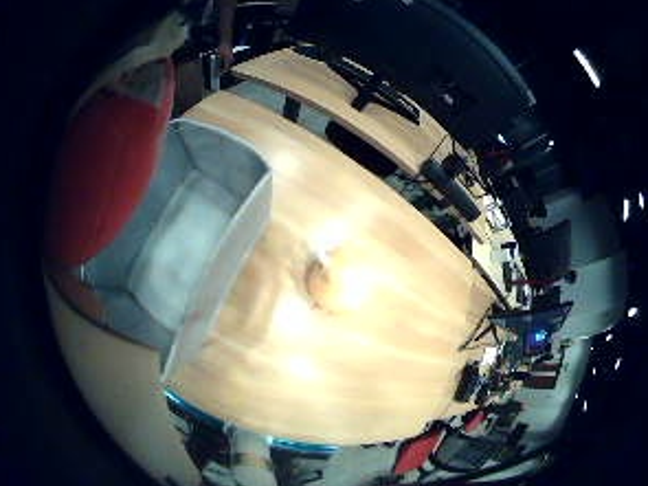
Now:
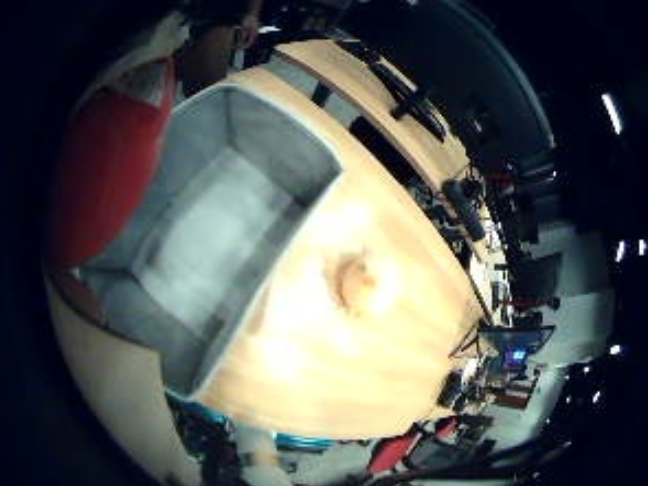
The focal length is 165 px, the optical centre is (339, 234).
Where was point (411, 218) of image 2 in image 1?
[392, 208]
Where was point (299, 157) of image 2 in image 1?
[241, 167]
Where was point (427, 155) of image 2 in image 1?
[395, 138]
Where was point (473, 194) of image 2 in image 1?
[457, 171]
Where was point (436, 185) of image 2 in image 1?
[413, 168]
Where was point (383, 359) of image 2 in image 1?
[376, 359]
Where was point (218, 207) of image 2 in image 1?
[191, 225]
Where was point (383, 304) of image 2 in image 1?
[353, 300]
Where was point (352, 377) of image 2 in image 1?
[342, 379]
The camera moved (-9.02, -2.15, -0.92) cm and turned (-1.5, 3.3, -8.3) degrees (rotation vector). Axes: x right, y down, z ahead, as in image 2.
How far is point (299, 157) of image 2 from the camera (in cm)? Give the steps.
Same point in image 1: (241, 167)
Lens distortion: too large to triangulate
Depth by eye ≈ 22.0 cm
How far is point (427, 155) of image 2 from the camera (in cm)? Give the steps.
Same point in image 1: (395, 138)
Lens distortion: too large to triangulate
Depth by eye ≈ 50.7 cm
